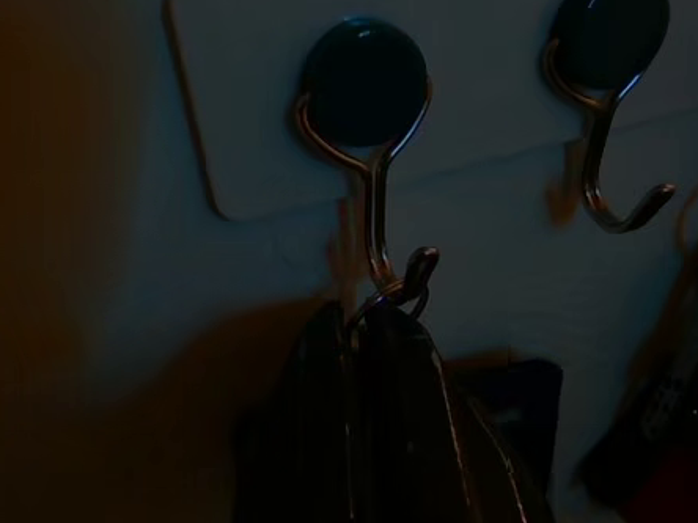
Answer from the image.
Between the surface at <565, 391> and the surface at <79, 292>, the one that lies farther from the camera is the surface at <565, 391>.
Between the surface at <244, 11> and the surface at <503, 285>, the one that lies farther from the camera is the surface at <503, 285>.
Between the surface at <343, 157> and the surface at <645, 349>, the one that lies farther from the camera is the surface at <645, 349>.
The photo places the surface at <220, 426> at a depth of 12.5 cm.
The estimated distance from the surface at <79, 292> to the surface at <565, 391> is 11.7 cm.
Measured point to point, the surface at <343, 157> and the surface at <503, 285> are 5.3 cm apart.
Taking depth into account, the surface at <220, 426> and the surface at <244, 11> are 7.7 cm apart.
